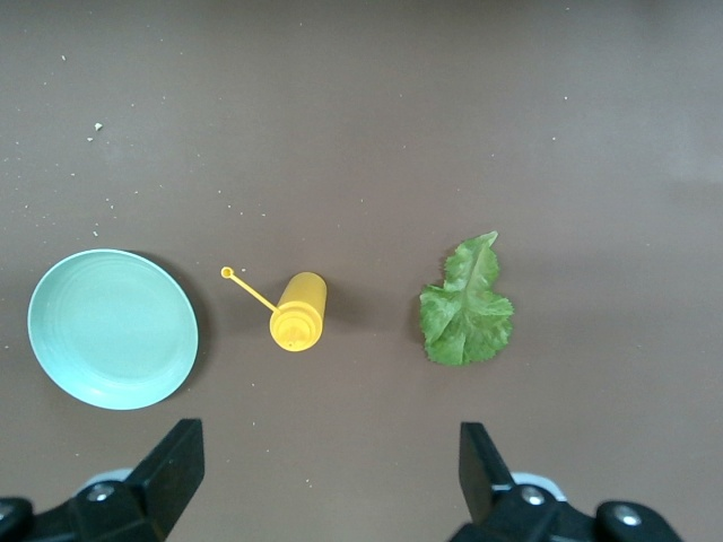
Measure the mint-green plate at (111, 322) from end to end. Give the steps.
True size ≈ 19.8 cm
Endpoints: (28, 329), (197, 329)
Size in pixels = 197 - 28 = 169 px
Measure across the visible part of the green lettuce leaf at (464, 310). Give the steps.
True size ≈ 13.6 cm
Endpoints: (453, 255), (476, 361)
Size in pixels = sqrt((476 - 453)^2 + (361 - 255)^2) = 108 px
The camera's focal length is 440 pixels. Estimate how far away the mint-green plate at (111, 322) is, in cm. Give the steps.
Depth = focal length * true size / size in pixels = 440 * 19.8 / 169 = 51.6 cm
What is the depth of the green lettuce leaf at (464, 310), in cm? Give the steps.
Depth = focal length * true size / size in pixels = 440 * 13.6 / 108 = 55.4 cm
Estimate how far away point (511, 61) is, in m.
0.484
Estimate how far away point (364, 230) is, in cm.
51.7
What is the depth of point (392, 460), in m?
0.575
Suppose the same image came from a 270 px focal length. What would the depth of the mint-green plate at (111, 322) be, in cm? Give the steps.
Depth = focal length * true size / size in pixels = 270 * 19.8 / 169 = 31.6 cm
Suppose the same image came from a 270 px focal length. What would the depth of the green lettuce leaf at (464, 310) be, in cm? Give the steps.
Depth = focal length * true size / size in pixels = 270 * 13.6 / 108 = 34.0 cm
